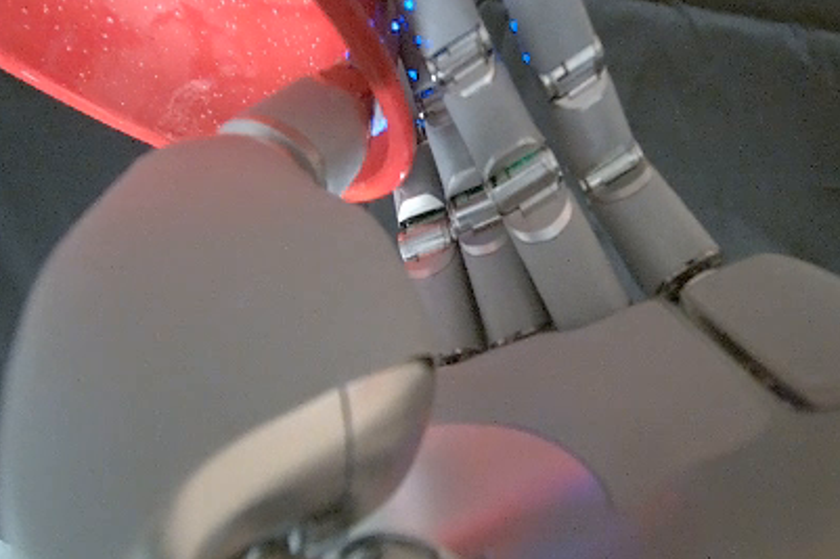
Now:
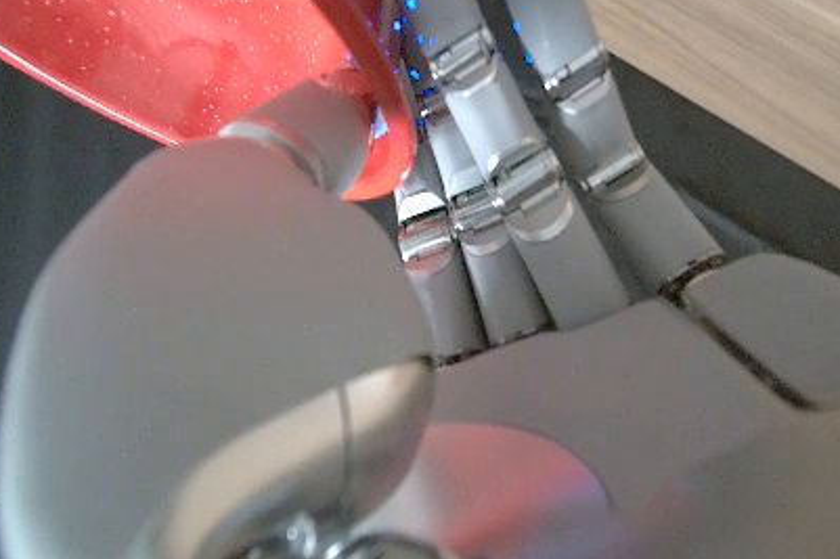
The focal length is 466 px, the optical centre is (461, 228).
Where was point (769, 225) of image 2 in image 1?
[793, 0]
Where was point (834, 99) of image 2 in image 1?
out of view
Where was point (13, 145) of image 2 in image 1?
out of view
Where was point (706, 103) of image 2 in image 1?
out of view
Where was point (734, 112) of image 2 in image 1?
out of view
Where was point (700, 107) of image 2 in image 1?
out of view
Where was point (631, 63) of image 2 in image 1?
out of view
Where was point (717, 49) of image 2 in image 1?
out of view
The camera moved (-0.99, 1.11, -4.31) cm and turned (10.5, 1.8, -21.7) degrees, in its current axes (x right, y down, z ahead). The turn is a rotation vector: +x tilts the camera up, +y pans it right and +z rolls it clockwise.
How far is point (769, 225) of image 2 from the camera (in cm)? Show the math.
In image 1: (793, 0)
Lens distortion: small, but non-square pixels can throw off triangulation
Depth ≈ 38.9 cm
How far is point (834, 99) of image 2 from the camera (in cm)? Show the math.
In image 1: out of view, so can't triangulate
Depth ≈ 29.9 cm
